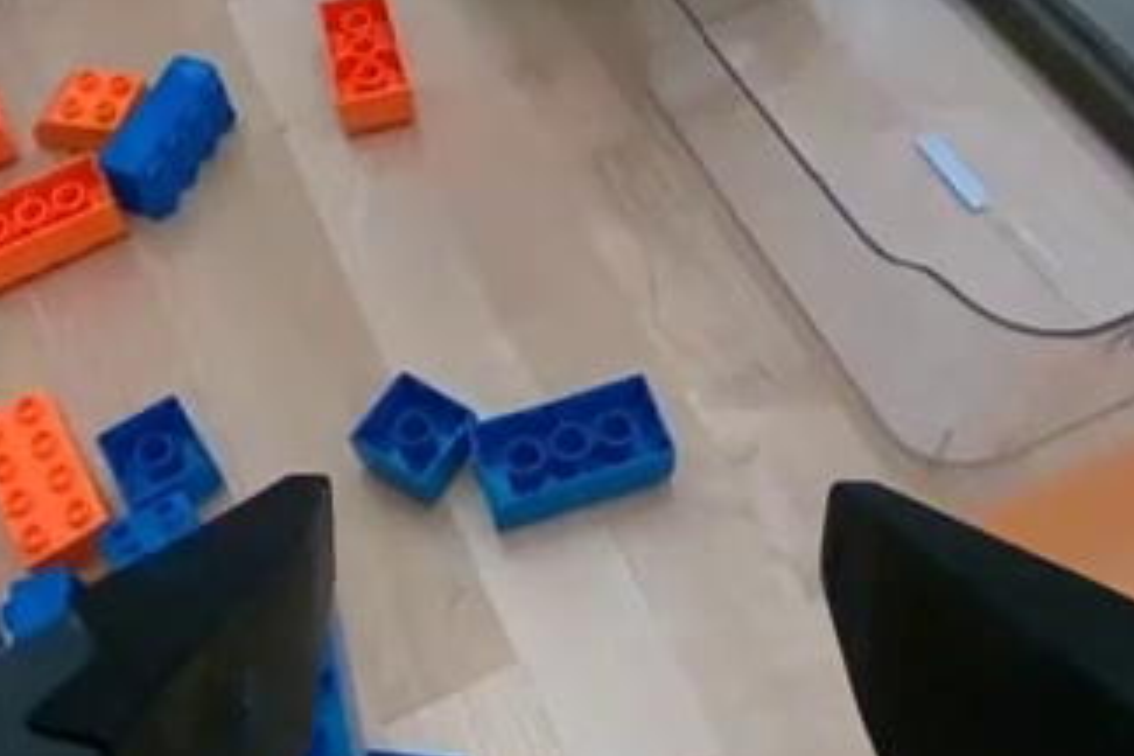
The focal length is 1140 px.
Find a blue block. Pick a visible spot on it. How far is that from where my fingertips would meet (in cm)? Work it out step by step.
Where the fingertips would meet: pixel (597, 516), depth ≈ 10.9 cm
Blue block: pixel (568, 453), depth ≈ 39.2 cm
Ahead = object depth - fingertip depth = 39.2 - 10.9 = 28.3 cm
Right of the fingertips ≈ 1.8 cm
Down from the fingertips ≈ 2.6 cm
Straight-line distance = √(ahead² + right² + down²) = √(28.3² + 1.8² + 2.6²) = 28.5 cm
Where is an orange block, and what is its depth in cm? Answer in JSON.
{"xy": [47, 222], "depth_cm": 45.8}
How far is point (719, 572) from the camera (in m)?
0.376
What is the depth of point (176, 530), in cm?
38.2
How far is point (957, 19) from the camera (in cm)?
49.7
